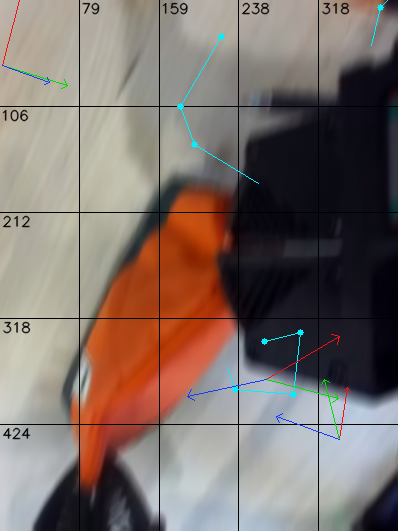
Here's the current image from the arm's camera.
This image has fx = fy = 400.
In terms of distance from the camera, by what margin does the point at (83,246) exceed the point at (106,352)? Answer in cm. About 5.8 cm.
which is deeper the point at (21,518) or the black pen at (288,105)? The point at (21,518) is the farther one.
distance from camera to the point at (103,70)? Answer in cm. Approximately 26.8 cm.
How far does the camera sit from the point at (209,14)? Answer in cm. Approximately 26.4 cm.
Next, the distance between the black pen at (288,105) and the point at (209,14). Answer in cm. 8.0 cm
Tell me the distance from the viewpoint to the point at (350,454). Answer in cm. Close to 37.8 cm.
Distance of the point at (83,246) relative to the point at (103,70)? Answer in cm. About 12.4 cm apart.
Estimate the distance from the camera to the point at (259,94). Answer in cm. Its depth is about 28.1 cm.
